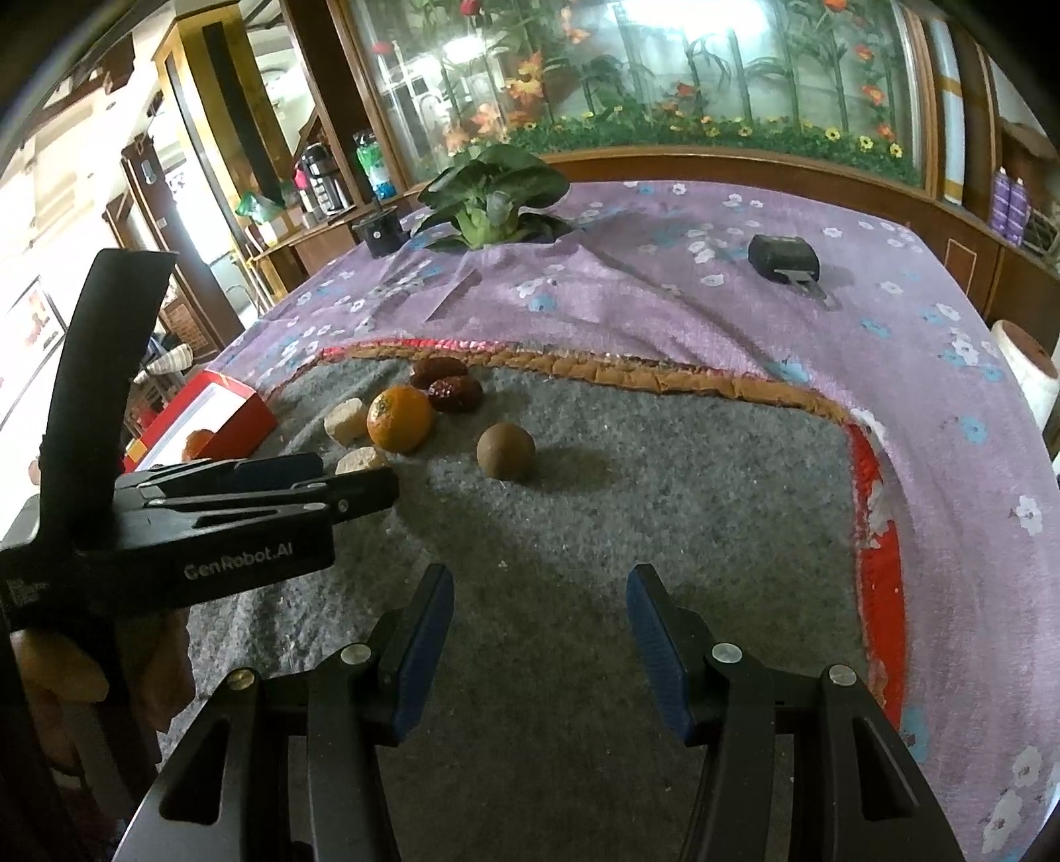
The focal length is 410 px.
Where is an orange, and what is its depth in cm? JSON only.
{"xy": [399, 414], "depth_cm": 18.4}
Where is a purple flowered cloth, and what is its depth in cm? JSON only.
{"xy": [660, 298], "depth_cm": 21.8}
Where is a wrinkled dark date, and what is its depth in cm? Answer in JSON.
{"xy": [450, 393], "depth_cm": 19.7}
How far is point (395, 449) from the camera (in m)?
0.191
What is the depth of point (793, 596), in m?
0.112
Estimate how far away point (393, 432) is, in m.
0.185
